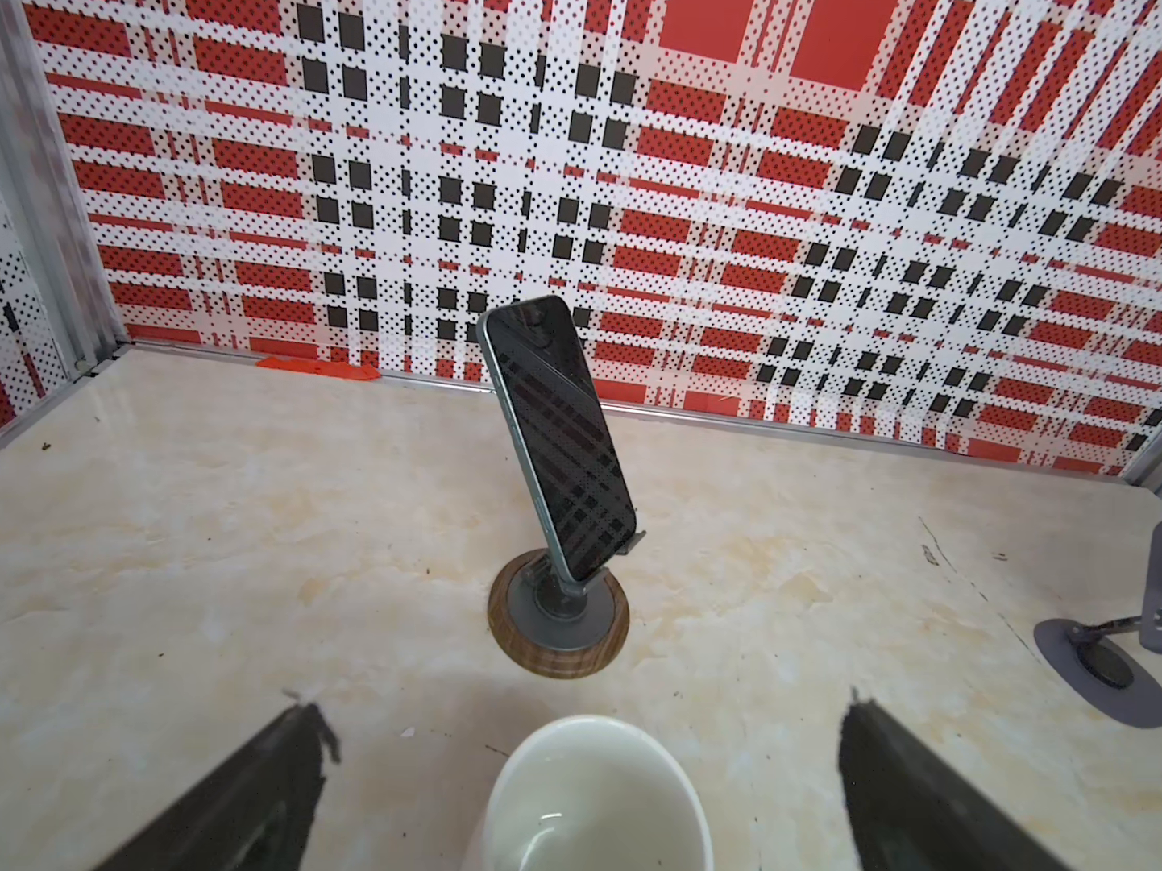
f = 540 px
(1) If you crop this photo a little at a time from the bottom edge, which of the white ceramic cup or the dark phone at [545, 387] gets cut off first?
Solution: the white ceramic cup
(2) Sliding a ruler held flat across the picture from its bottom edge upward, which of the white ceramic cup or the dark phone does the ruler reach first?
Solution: the white ceramic cup
